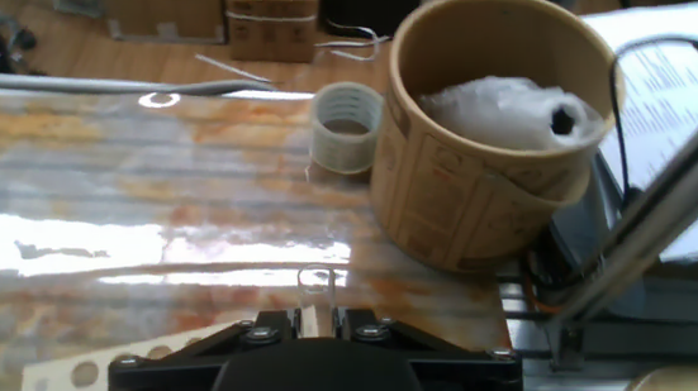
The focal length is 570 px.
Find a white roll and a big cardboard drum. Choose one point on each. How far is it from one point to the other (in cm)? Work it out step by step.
White roll: pixel (346, 104), depth ~ 70.5 cm
Big cardboard drum: pixel (468, 195), depth ~ 49.6 cm
Difference across the image ~ 13.9 cm
Depth difference = 70.5 - 49.6 = 20.9 cm
Straight-line distance = sqrt(difference across the image**2 + depth difference**2) = sqrt(13.9**2 + 20.9**2) = 25.1 cm
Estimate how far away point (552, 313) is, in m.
0.576
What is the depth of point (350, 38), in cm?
206.4
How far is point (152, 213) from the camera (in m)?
0.639
